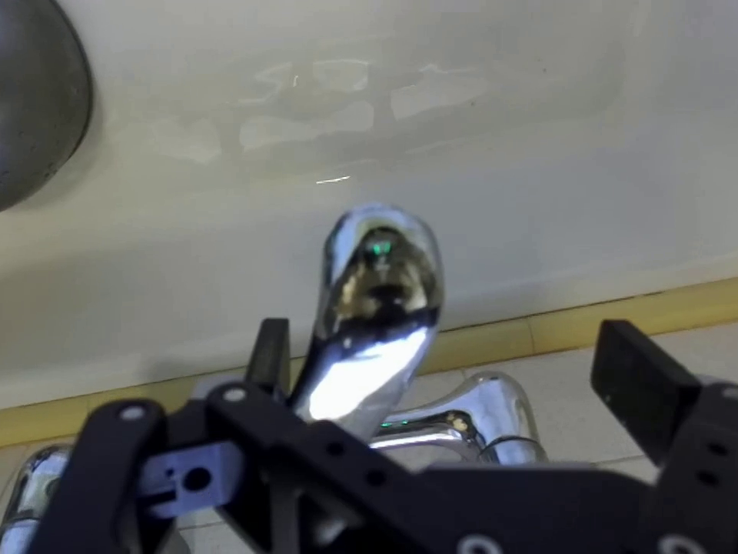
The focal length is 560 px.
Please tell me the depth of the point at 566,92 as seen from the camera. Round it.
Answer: 48 centimeters.
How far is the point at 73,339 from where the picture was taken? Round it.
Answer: 44 centimeters.
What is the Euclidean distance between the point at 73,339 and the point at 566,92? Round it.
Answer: 45 centimeters.
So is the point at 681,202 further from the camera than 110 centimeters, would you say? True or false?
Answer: False.
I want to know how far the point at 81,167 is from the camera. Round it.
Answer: 48 centimeters.
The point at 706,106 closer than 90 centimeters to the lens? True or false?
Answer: True.
